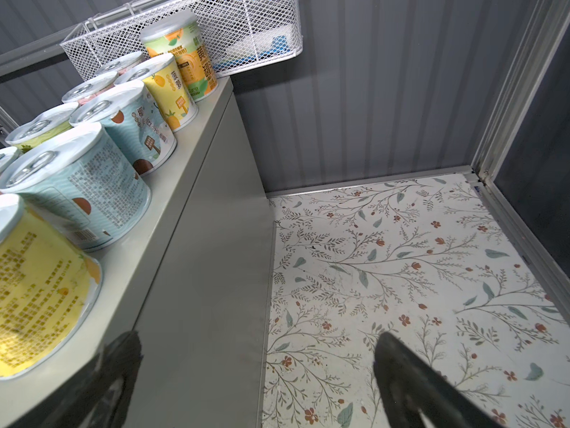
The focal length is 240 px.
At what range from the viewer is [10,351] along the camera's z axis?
0.349 feet

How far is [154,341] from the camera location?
0.16m

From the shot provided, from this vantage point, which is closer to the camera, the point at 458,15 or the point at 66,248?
the point at 66,248

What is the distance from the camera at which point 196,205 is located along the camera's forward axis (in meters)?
0.23

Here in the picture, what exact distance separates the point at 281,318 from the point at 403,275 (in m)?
0.24

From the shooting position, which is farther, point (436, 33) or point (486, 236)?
point (486, 236)

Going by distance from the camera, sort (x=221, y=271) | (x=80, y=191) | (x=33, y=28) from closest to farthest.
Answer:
(x=80, y=191)
(x=221, y=271)
(x=33, y=28)

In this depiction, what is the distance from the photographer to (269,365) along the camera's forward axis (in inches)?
16.54

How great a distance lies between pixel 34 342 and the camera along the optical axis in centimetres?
11.1

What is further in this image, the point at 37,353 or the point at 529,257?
the point at 529,257

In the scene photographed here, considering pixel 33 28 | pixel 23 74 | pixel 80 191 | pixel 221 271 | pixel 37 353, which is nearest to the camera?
pixel 37 353

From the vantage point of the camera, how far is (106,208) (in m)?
0.16

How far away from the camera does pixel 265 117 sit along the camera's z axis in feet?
1.87

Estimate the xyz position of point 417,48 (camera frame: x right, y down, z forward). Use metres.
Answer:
(0.243, -0.290, 0.475)

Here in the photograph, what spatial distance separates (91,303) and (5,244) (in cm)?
5.5

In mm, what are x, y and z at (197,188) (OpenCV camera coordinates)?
(-91, -25, 237)

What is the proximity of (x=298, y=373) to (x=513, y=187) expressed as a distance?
22.98 inches

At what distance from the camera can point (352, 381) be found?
39.1 centimetres

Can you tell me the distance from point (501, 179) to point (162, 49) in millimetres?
732

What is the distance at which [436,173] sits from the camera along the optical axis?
0.63 meters

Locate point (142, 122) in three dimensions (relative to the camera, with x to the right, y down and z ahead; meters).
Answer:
(-0.133, -0.079, 0.206)

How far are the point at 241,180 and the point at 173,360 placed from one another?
0.846 feet

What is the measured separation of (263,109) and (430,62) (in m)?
0.34
